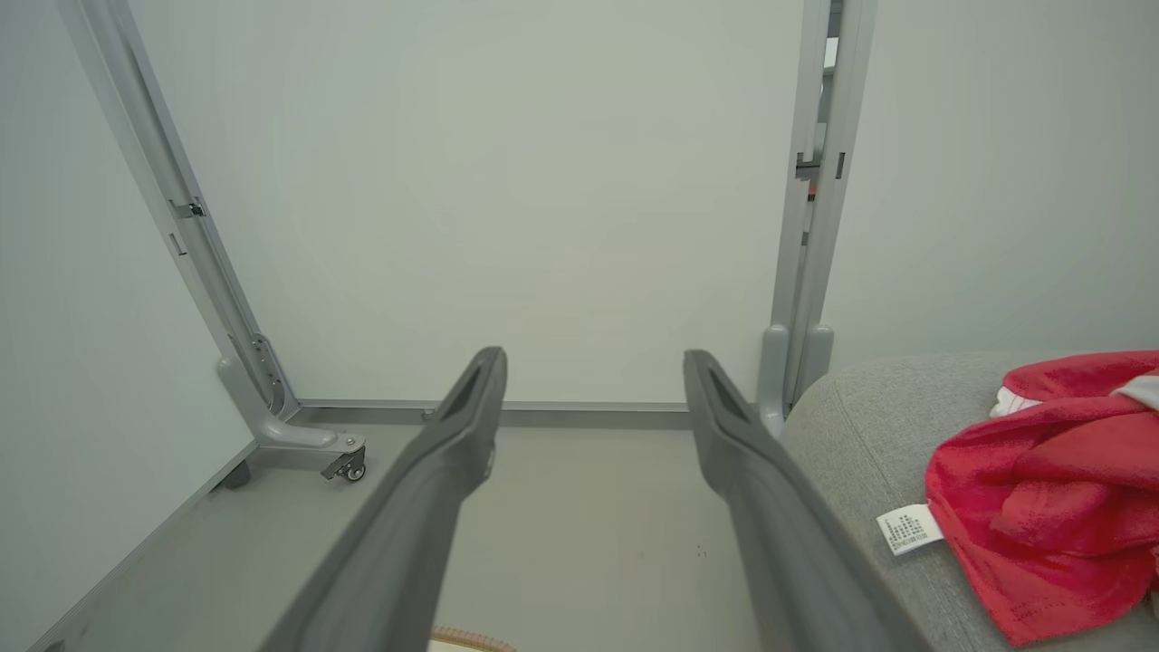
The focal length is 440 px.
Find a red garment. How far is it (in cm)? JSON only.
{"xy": [1044, 476], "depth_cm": 23.1}
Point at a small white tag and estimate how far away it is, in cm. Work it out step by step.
Pixel: (907, 523)
Endpoints: (884, 536), (934, 519)
Size in the image = sqrt((934 - 884)^2 + (536 - 519)^2) = 53 px
Physical size: about 2.9 cm
Distance from the camera = focal length * physical size / size in the image = 440 * 2.9 / 53 = 24.1 cm
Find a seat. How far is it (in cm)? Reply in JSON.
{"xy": [875, 415], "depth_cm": 35.1}
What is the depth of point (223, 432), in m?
0.71
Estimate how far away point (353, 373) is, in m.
0.83
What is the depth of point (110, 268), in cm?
54.9
